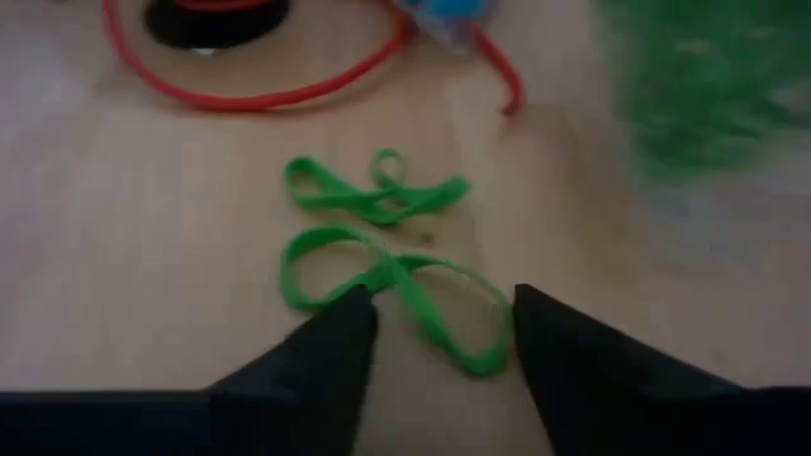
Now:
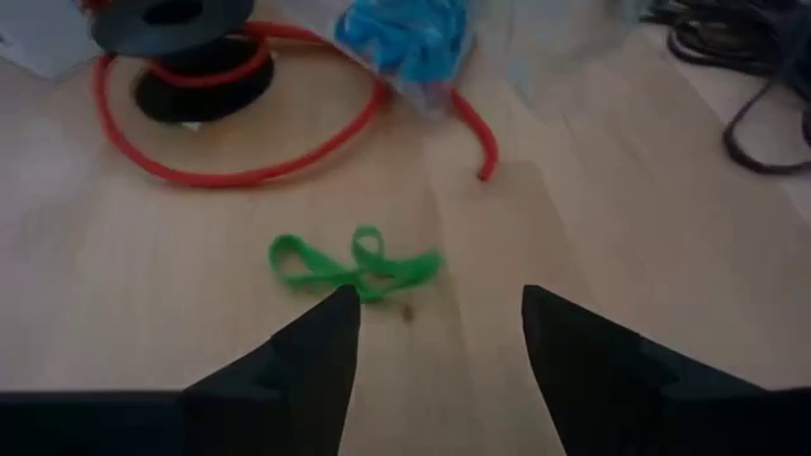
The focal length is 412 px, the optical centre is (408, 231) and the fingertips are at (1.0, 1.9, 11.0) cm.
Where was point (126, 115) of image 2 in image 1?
[135, 36]
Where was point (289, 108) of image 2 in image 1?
[307, 39]
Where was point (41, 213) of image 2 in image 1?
[42, 129]
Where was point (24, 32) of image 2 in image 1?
out of view
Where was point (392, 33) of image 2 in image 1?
out of view
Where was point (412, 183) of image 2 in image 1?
[434, 114]
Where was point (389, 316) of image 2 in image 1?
[407, 240]
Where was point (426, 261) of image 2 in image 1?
[448, 190]
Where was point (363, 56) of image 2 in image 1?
out of view
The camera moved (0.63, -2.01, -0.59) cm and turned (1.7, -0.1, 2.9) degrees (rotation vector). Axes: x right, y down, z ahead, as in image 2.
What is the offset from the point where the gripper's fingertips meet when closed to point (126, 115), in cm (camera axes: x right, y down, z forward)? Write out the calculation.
Same point in image 1: (135, 36)
Lens distortion: small
Corrected for the turn = (135, 36) rotated by (-1.7, 0.1, -2.9) degrees = (130, 65)
Disparity in y = 65 - 115 = -50 px
Pixels from centre = 65 - 231 = -166 px
Depth = (focal length * move down - pixels from centre * move ahead) / disparity = (412 * (-2.01) - (-166) * (-0.59)) / (-50) = (-828.12 - 97.94) / (-50) = -926.06 / (-50) = 18.5 cm
Right of the camera ~ -12.9 cm
Down from the camera ~ -5.3 cm
From the fingertips = (right, down, depth) - fingertips = (-12.9, -5.3, 18.5) - (1.0, 1.9, 11.0) = (-13.9, -7.2, 7.5) cm
If I closed now, would that point be between the fingertips? no
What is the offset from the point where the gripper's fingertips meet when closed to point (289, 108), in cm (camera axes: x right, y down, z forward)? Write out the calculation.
Same point in image 1: (307, 39)
Lens distortion: small
Corrected for the turn = (307, 39) rotated by (-1.7, 0.1, -2.9) degrees = (300, 59)
Disparity in y = 59 - 108 = -49 px
Pixels from centre = 59 - 231 = -172 px
Depth = (focal length * move down - pixels from centre * move ahead) / disparity = (412 * (-2.01) - (-172) * (-0.59)) / (-49) = (-828.12 - 101.48) / (-49) = -929.6 / (-49) = 19.0 cm
Right of the camera = (x - centre x) * depth / focal length = (289 - 408) * 19.0 / 412 = -5.5 cm
Down from the camera = (y - centre y) * depth / focal length = (108 - 231) * 19.0 / 412 = -5.7 cm
From the fingertips = (right, down, depth) - fingertips = (-5.5, -5.7, 19.0) - (1.0, 1.9, 11.0) = (-6.5, -7.6, 8.0) cm
If I closed now, would that point be between the fingertips? no
